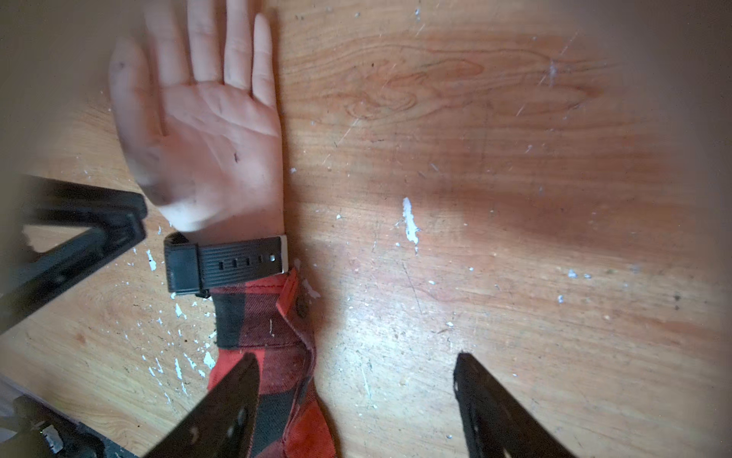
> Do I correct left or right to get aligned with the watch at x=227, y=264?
left
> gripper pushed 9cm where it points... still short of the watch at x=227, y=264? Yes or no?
No
